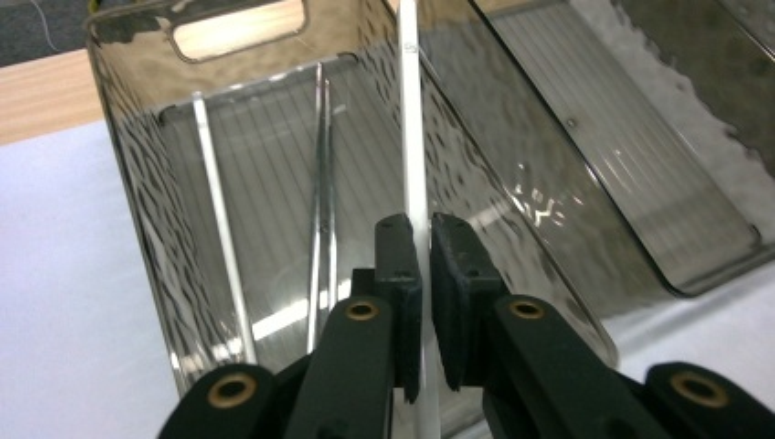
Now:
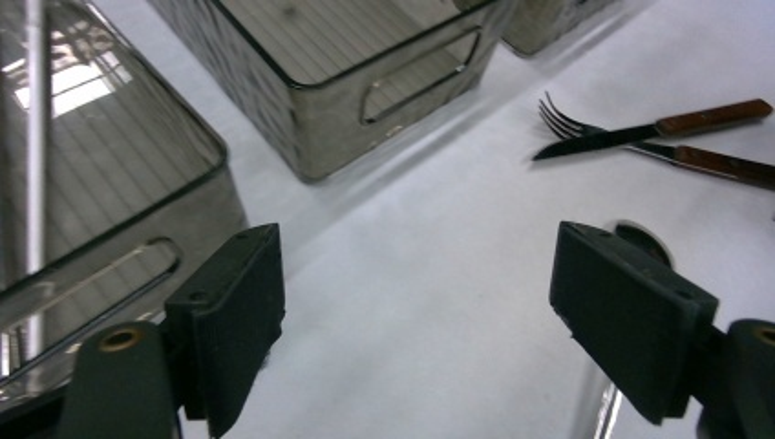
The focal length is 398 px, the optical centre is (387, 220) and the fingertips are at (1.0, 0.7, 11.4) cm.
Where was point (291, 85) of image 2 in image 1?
[669, 289]
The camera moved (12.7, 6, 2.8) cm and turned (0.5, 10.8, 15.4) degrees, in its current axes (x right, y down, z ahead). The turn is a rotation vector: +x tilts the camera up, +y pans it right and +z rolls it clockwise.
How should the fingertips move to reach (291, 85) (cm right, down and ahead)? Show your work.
Same point in image 1: (669, 289)
Lens distortion: small
Corrected for the turn = (669, 289) rotated by (-0.5, -10.8, -15.4) degrees = (577, 225)
Parallax in x = 577 - 291 = 286 px
Pixels from centre = 577 - 387 = 190 px
Depth = (focal length * move right - pixels from centre * move ahead) / parallax = (398 * 12.7 - 190 * 2.8) / 286 = (5054.6 - 532) / 286 = 4522.6 / 286 = 15.8 cm
Right of the camera = (x - centre x) * depth / focal length = (291 - 387) * 15.8 / 398 = -3.8 cm
Down from the camera = (y - centre y) * depth / focal length = (85 - 220) * 15.8 / 398 = -5.4 cm
From the fingertips = (right, down, depth) - fingertips = (-3.8, -5.4, 15.8) - (1.0, 0.7, 11.4) = (-4.8, -6.1, 4.4) cm
Between the fingers? no
